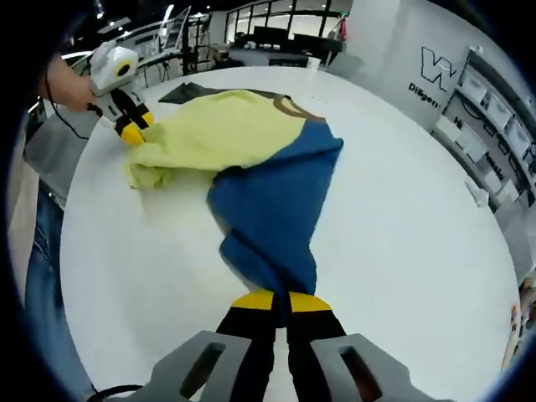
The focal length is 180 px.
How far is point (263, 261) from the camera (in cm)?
12.9
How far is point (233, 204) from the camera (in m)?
0.166
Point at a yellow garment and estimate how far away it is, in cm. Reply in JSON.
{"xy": [219, 131], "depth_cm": 23.4}
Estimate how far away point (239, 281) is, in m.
0.135
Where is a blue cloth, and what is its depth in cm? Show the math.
Position in the image: (270, 201)
Edges: (210, 190), (320, 211)
Span in pixels = sqrt((320 - 210)^2 + (211 - 190)^2) = 112 px
Physical span ≈ 11.5 cm
Depth = focal length * physical span / span in pixels = 180 * 11.5 / 112 = 18.5 cm
